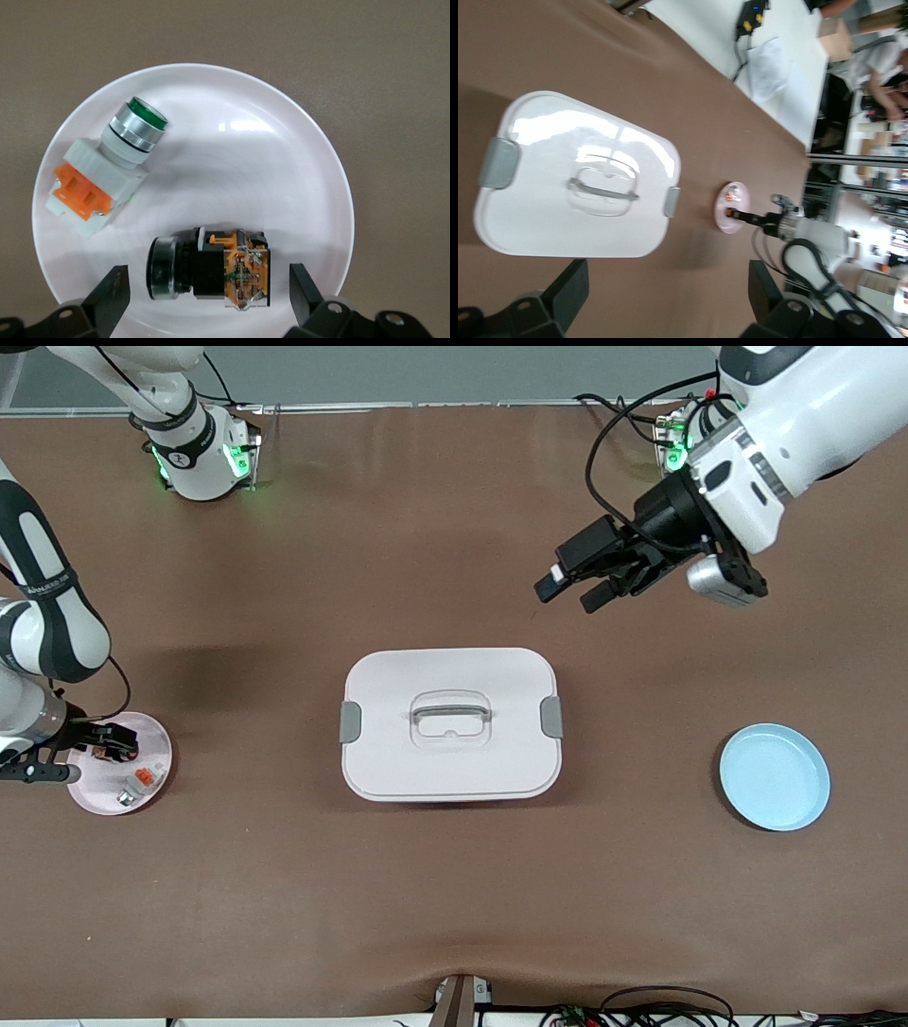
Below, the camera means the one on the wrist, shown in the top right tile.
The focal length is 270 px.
What's the approach distance from the fingertips to the box at pixel (x=577, y=176)? No need to be exact. Use a full sentence. Depth-wise, along the approach, the box at pixel (x=577, y=176) lies in front of the fingers by 26 cm.
sideways and vertical correction to aim the gripper at the box at pixel (x=577, y=176)? No need to be exact. Use a full sentence. In the wrist camera view, aligning the jaws with the box at pixel (x=577, y=176) takes a move of 16 cm left and 3 cm up.
